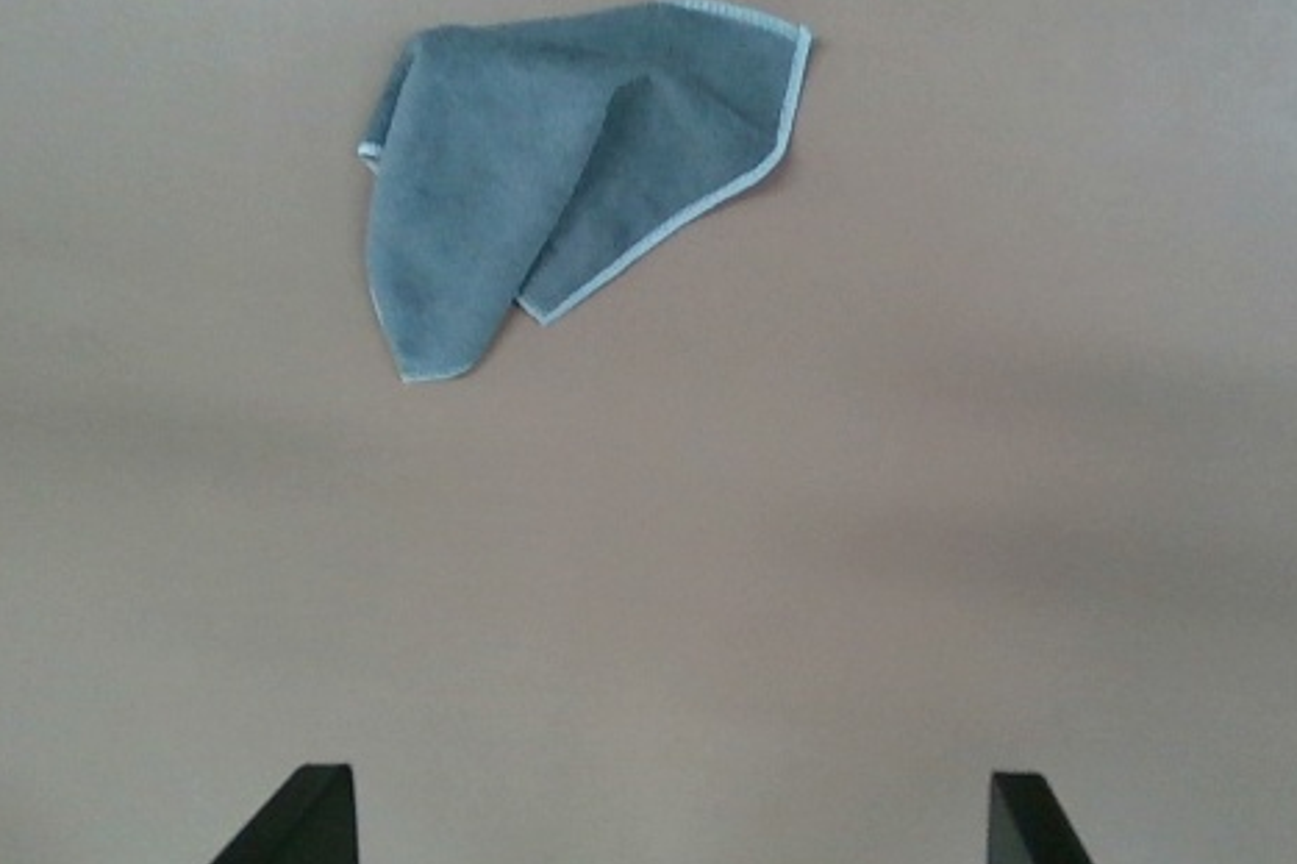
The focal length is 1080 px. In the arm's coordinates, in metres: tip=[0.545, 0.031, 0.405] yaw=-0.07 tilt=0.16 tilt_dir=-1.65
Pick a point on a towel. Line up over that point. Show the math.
Towel: at (540, 148)
Spot straight below the gripper: (725, 305)
Offset right in the image ≈ -0.086 m
Offset up in the image ≈ 0.081 m
Image right, in the arm's axes = (cos(yaw), sin(yaw)) = (cos(-0.07), sin(-0.07)) = (0.998, -0.070)
Image up, in the arm's axes = (-sin(yaw), cos(yaw)) = (0.070, 0.998)
Move = offset right · image right + offset up · image up = -0.086 · (0.998, -0.070) + 0.081 · (0.070, 0.998) = (-0.080, 0.087) m
Goal = tip + move = (0.545, 0.031) + (-0.080, 0.087) = (0.465, 0.118) m
Length of the move = √((-0.080)² + 0.087²) = 0.118 m
Lined up before moving (within 0.02 m)? 0.118 ≥ 0.02, so no
